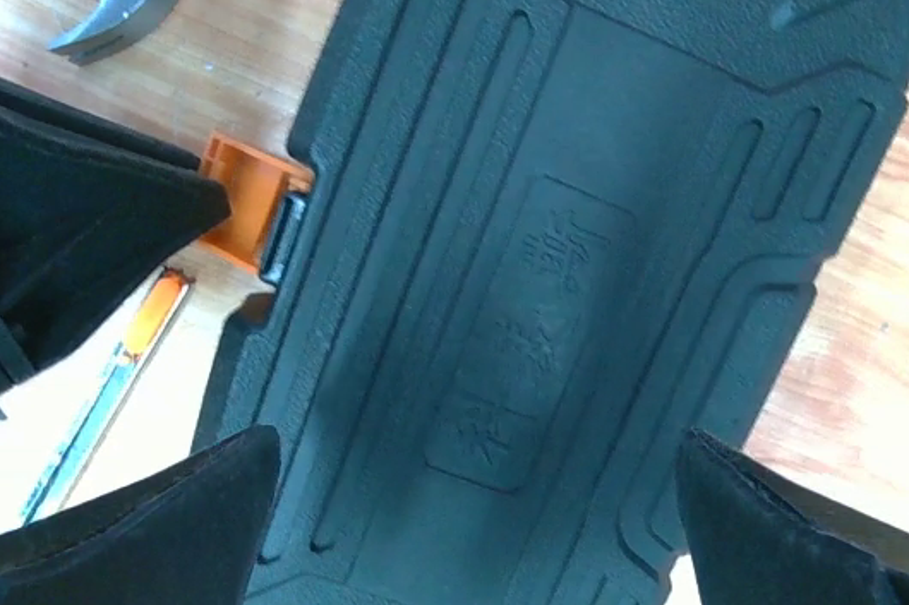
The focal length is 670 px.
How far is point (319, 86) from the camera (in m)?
0.156
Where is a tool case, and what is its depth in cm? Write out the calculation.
Position in the image: (594, 165)
Edge pixels: (300, 217), (765, 394)
Apparent span = √((765 - 300)² + (394 - 217)²) = 498 px
Actual span ≈ 12.6 cm
Depth = focal length · actual span / apparent span = 670 · 12.6 / 498 = 17.0 cm
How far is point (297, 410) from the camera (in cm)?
16.7
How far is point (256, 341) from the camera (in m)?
0.163
